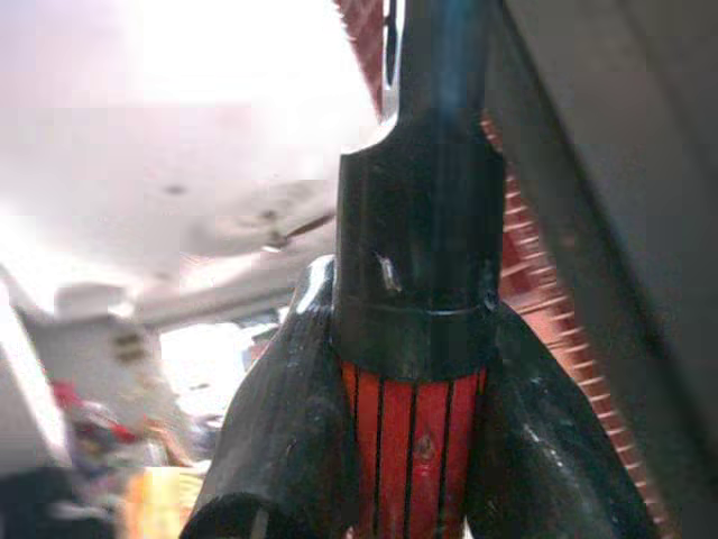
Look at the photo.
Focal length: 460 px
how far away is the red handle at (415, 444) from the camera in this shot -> about 6.4 cm
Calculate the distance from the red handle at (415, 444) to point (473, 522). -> about 1.4 cm
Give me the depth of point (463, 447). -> about 6.5 cm
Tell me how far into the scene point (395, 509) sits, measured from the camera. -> about 6.7 cm
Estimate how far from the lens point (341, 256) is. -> about 6.4 cm
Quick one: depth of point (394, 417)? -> about 6.3 cm
